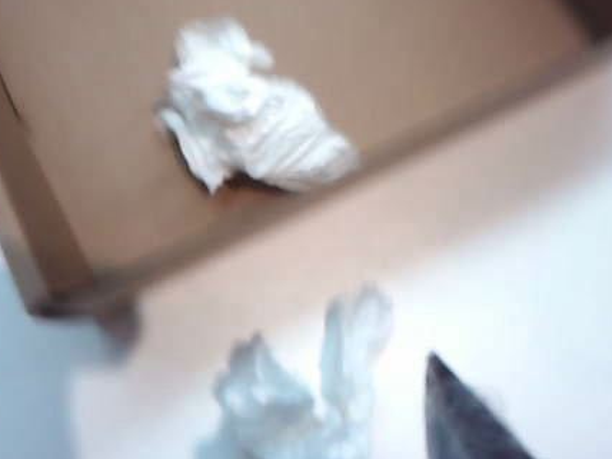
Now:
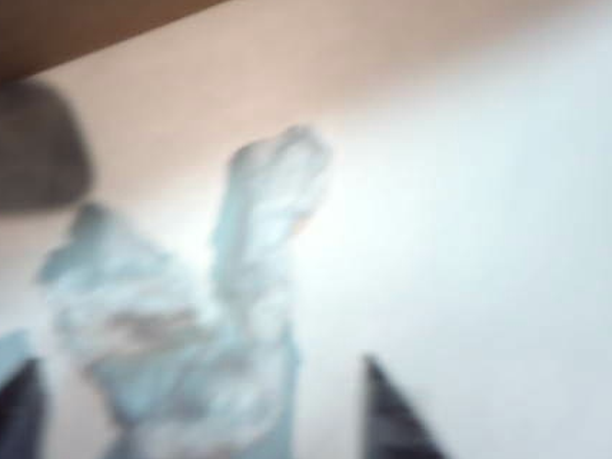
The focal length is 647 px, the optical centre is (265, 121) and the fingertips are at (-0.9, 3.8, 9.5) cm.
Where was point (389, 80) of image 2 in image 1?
[429, 251]
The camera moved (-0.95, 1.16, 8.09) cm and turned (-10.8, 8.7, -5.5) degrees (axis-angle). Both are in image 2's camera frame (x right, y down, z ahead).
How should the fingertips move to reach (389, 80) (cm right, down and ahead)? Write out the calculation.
In image 1: (429, 251)
Lens distortion: small
With the camera's turn undone = (429, 251) rotated by (10.8, -8.7, 5.5) degrees = (318, 135)
Disparity in x = 318 − 389 = -71 px
Pixels from centre = 318 − 265 = 53 px
Depth = (focal length × move right − pixels from centre × move ahead) ÷ disparity = (647 × (-0.95) − 53 × 8.09) ÷ (-71) = (-614.65 − 428.77) ÷ (-71) = -1043.42 ÷ (-71) = 14.7 cm
Right of the camera = (x − centre x) × depth ÷ focal length = (389 − 265) × 14.7 ÷ 647 = 2.8 cm
Down from the camera = (y − centre y) × depth ÷ focal length = (80 − 121) × 14.7 ÷ 647 = -0.9 cm
Offset = (right, down, depth) − fingertips = (2.8, -0.9, 14.7) − (-0.9, 3.8, 9.5) = (3.7, -4.7, 5.2) cm
Would closing now pinch that exact spot? no
